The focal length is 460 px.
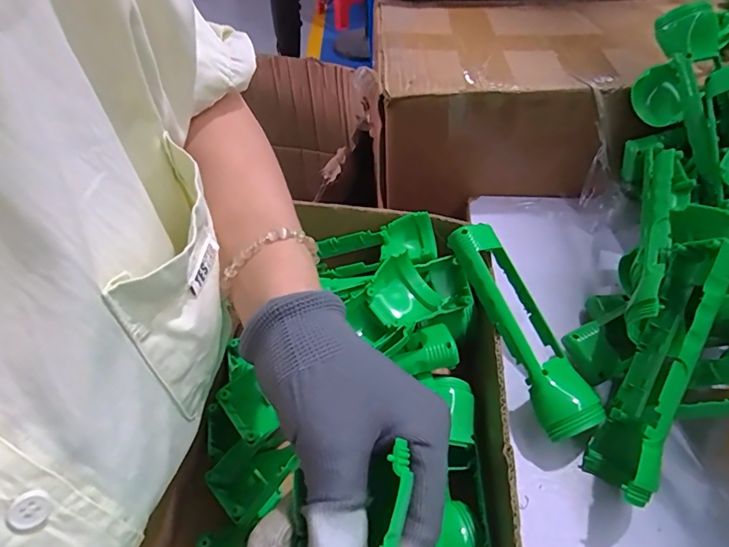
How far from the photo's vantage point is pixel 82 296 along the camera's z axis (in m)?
0.16

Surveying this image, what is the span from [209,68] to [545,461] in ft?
1.07

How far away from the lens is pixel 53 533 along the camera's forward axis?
0.16 m

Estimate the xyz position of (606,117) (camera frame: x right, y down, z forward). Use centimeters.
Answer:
(22.7, -14.6, 42.3)

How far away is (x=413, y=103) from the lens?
42.7 cm

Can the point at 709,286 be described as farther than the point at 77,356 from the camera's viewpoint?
Yes

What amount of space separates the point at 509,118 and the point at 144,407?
0.40 metres

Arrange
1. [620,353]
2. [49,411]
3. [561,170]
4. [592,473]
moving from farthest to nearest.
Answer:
[561,170] > [620,353] > [592,473] > [49,411]

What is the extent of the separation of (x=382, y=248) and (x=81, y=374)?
279mm

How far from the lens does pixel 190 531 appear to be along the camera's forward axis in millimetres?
307

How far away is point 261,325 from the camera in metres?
0.21

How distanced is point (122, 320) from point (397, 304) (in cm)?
20.3

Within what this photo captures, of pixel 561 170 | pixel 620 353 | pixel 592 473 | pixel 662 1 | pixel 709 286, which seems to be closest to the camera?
pixel 709 286

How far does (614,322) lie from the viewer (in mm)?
346

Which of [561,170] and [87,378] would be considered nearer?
[87,378]

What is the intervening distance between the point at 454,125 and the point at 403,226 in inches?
5.22

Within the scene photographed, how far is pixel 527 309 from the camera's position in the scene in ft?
1.16

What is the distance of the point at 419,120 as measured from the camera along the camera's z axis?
449 mm

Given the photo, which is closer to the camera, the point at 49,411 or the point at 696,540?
the point at 49,411

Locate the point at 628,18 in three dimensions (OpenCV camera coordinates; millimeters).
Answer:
(342, -329, 579)

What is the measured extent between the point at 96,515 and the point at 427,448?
12.3cm

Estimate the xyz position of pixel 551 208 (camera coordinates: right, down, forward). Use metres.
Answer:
(0.199, -0.069, 0.483)

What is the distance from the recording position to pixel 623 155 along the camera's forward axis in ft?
1.42
